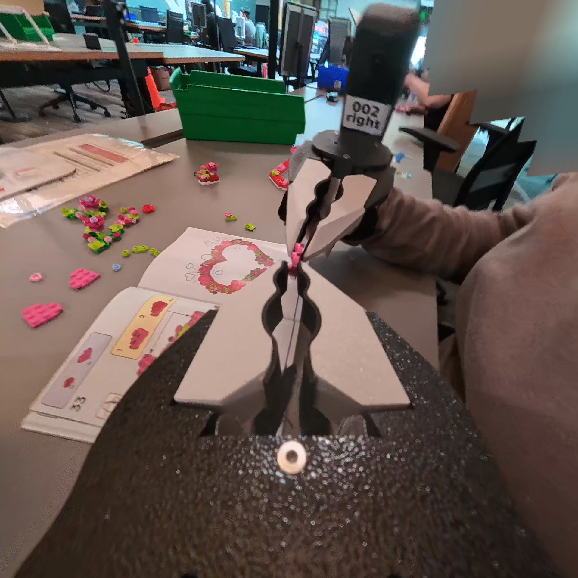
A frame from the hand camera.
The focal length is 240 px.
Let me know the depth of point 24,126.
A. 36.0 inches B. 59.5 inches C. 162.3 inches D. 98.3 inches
D
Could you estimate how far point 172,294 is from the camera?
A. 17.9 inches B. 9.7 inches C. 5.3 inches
B
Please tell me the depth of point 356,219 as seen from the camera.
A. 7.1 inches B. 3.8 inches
A
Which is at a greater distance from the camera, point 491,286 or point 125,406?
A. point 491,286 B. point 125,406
A
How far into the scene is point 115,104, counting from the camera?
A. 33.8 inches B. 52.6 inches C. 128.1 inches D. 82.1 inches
C
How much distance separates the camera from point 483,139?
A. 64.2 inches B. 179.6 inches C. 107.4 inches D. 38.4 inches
C
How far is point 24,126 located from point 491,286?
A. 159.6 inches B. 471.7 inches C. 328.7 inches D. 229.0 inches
A
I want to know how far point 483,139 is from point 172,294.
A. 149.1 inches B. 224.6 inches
A
